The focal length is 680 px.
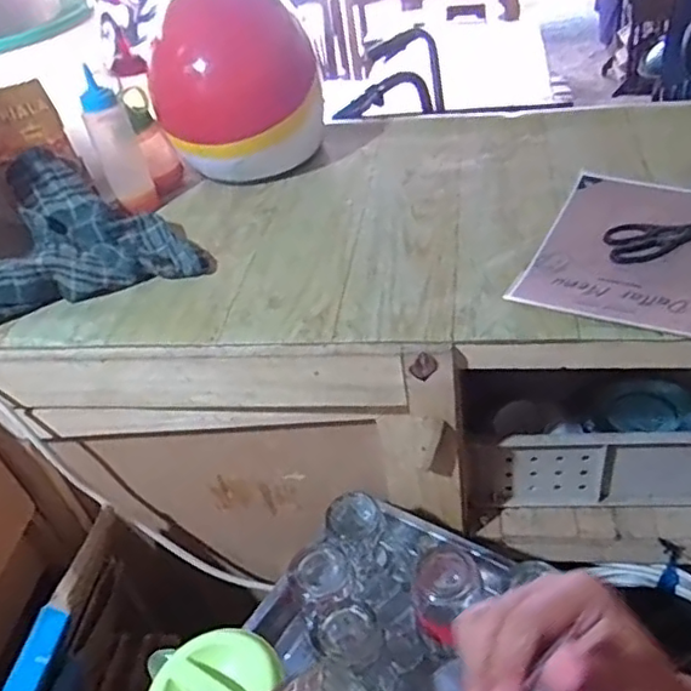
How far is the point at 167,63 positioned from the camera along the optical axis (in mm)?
940

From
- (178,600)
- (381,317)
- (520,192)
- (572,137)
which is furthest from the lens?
(178,600)

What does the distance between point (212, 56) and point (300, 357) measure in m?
0.49

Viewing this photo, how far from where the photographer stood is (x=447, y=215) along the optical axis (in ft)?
2.88

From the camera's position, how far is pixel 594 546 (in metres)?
0.88

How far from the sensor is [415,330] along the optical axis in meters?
0.71

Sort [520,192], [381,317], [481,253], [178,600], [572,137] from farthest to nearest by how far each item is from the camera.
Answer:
1. [178,600]
2. [572,137]
3. [520,192]
4. [481,253]
5. [381,317]

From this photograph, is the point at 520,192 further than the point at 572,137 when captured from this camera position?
No

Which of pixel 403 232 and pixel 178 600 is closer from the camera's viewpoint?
pixel 403 232

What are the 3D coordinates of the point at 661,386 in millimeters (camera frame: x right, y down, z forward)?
(459, 59, 949)

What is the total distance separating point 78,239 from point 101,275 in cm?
7.5

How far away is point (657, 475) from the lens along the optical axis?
2.763ft

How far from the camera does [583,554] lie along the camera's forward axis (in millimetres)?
891

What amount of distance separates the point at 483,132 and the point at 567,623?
88.3 cm

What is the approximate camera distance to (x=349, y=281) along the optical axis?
0.79m

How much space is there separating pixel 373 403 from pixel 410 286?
13.8 cm

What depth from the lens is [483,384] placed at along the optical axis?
918 millimetres

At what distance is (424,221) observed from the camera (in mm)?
872

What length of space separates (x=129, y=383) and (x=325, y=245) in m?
0.28

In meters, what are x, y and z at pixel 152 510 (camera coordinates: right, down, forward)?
(-0.266, 0.230, 0.960)

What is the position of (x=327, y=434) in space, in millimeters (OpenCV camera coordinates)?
(-20, 109, 830)

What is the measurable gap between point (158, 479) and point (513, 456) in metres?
0.47

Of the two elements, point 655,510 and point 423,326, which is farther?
point 655,510
